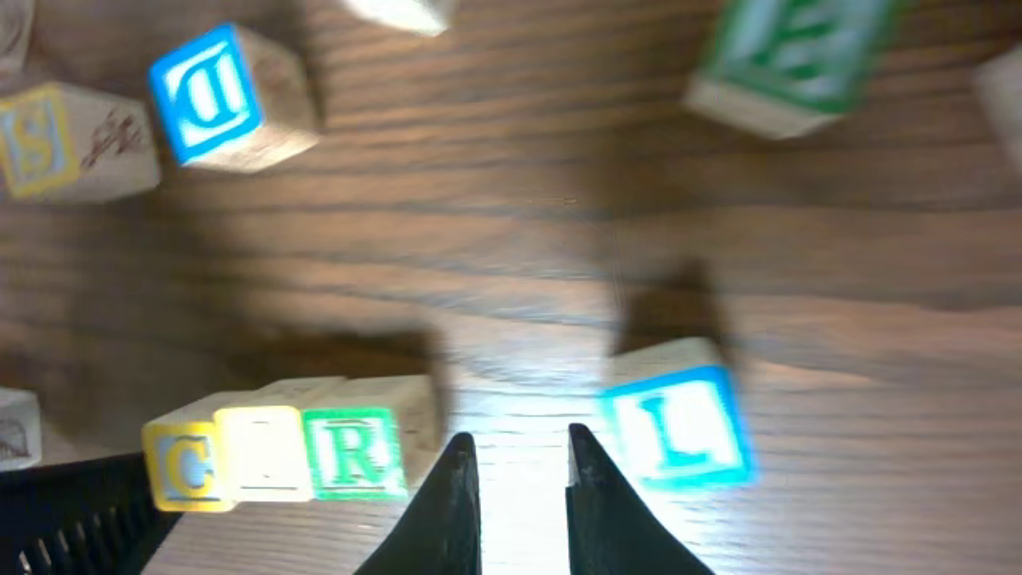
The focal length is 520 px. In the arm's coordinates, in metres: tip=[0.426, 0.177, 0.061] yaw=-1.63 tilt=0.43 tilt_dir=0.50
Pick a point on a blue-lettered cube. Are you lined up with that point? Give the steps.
Blue-lettered cube: at (668, 400)
Where the gripper would land: (558, 382)
Error right in the picture ~ 0.032 m
Error up in the picture ~ 0.005 m (measured in the arm's xy plane; from this camera angle, the point appears below the landing spot)
Picture right, in the arm's axes = (cos(yaw), sin(yaw)) = (cos(-1.63), sin(-1.63)) = (-0.059, -0.998)
Picture up, in the arm's axes = (-sin(yaw), cos(yaw)) = (0.998, -0.059)
Move = error right * picture right + error up * picture up = 0.032 * (-0.059, -0.998) + 0.005 * (0.998, -0.059) = (0.003, -0.032) m
Target = tip + move = (0.426, 0.177) + (0.003, -0.032) = (0.429, 0.145) m
Length of the move = sqrt(0.003**2 + (-0.032)**2) = 0.032 m
Lined up (within 0.02 m)? 0.032 >= 0.02, so no
